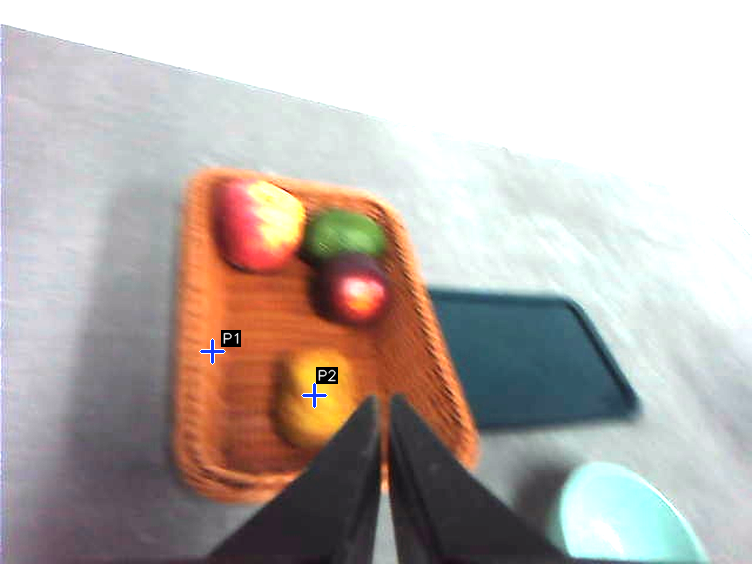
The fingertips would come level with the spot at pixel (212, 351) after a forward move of 22.8 cm.
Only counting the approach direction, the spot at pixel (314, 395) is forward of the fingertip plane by 20.3 cm.
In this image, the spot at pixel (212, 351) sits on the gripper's left.
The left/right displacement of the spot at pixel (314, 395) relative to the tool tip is 4.8 cm to the left.
